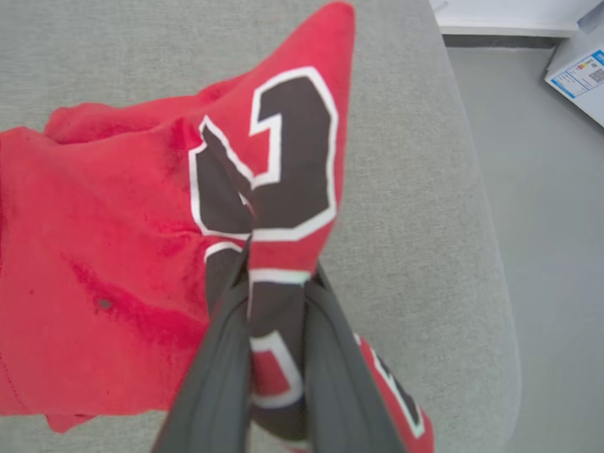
- Give me the depth of the spot at (x=92, y=251). (in m)
- The picture puts the spot at (x=92, y=251) at a depth of 0.137 m.
- Any idea how far the garment @ (x=80, y=270) is from the spot at (x=141, y=424), in m?
- The 3D distance between the garment @ (x=80, y=270) and the spot at (x=141, y=424) comes to 0.100 m.
- What's the depth to the spot at (x=141, y=424), in m?
- The camera sees the spot at (x=141, y=424) at a depth of 0.168 m.
- I want to know how far the garment @ (x=80, y=270) is from the camera. (in m)
- Judging by eye, the garment @ (x=80, y=270) is 0.136 m from the camera.
- How far off is the spot at (x=63, y=268) from the spot at (x=452, y=252), in m?
- The distance of the spot at (x=452, y=252) from the spot at (x=63, y=268) is about 0.239 m.
- Depth estimate for the spot at (x=63, y=268), please. (in m)
- Seen from the camera, the spot at (x=63, y=268) lies at a depth of 0.135 m.
- If you stretched a string from the spot at (x=92, y=251) straight to the spot at (x=542, y=352), how long would it be, in m?
- Between the spot at (x=92, y=251) and the spot at (x=542, y=352), the distance is 0.844 m.
